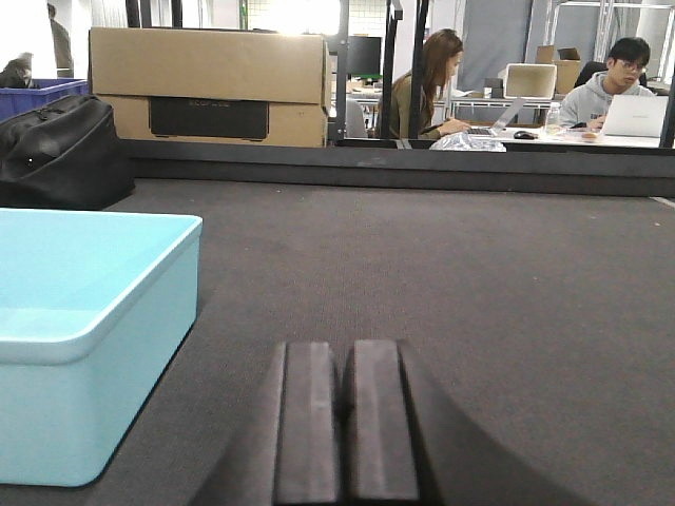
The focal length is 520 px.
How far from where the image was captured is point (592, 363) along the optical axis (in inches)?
17.86

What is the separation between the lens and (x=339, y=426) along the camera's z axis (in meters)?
0.085

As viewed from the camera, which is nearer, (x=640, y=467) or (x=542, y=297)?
(x=640, y=467)

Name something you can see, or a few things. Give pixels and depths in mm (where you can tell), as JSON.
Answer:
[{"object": "cardboard box", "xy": [206, 83], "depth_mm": 1090}, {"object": "bin", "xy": [85, 328]}]

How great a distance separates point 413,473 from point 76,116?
957mm

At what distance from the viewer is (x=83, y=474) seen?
300mm

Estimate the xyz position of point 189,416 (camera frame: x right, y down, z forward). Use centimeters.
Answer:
(-10.6, 12.9, 37.3)

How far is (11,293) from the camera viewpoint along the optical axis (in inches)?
20.12

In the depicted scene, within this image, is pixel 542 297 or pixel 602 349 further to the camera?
pixel 542 297

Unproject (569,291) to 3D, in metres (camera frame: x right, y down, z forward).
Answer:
(0.260, 0.064, 0.598)

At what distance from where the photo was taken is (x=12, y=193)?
29.99 inches

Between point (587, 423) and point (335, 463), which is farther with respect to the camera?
point (587, 423)

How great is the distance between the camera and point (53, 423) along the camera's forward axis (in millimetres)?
283

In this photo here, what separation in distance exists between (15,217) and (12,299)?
0.083 meters

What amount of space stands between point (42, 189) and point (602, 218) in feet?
2.892

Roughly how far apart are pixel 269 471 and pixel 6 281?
1.749ft

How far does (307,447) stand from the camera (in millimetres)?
79

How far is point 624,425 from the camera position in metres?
0.375
